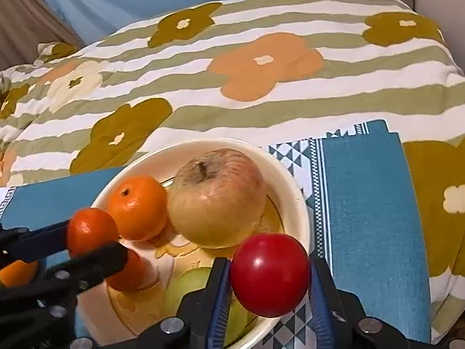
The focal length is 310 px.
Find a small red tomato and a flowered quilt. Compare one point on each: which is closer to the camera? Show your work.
Small red tomato: pixel (271, 269), depth ≈ 10.6 cm
Flowered quilt: pixel (290, 63), depth ≈ 68.5 cm
Compare the depths: 10.6 < 68.5
Closer to the camera: small red tomato
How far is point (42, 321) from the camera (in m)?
0.085
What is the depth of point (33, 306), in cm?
9.4
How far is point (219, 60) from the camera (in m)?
0.747
